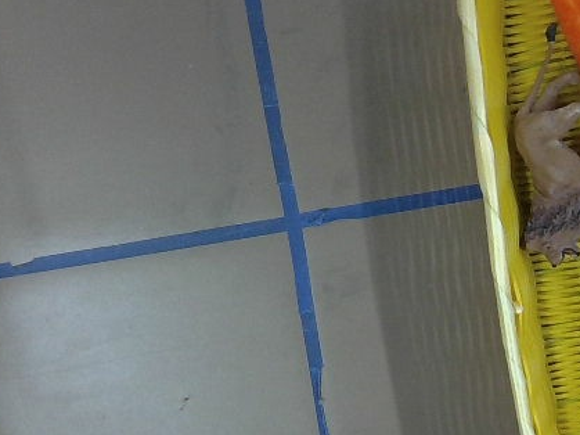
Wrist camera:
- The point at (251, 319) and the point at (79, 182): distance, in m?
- about 0.145 m
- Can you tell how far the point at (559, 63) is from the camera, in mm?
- about 402 mm
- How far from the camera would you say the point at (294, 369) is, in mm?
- about 439 mm
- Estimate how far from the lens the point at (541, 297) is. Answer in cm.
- about 41.8 cm
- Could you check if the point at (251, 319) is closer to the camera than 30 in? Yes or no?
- yes
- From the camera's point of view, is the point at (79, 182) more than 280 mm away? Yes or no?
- yes
